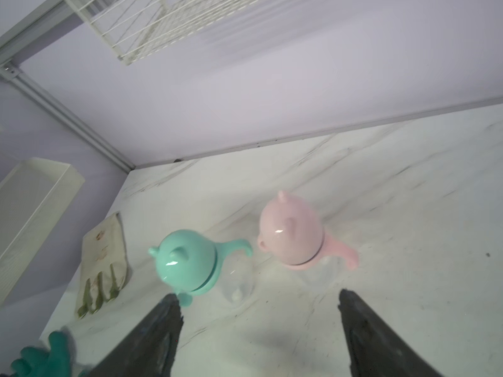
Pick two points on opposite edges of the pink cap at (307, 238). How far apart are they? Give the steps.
Physical size: about 5.5 cm
Endpoints: (284, 264), (321, 225)
Size in pixels = sqrt((321 - 284)^2 + (264 - 225)^2) = 54 px
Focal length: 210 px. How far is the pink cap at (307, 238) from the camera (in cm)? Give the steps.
Depth = focal length * physical size / size in pixels = 210 * 5.5 / 54 = 21.4 cm
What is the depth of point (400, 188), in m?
0.367
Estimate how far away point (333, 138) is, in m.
0.482
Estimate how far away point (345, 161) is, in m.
0.438
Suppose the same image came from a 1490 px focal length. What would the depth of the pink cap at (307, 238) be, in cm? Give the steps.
Depth = focal length * physical size / size in pixels = 1490 * 5.5 / 54 = 151.8 cm
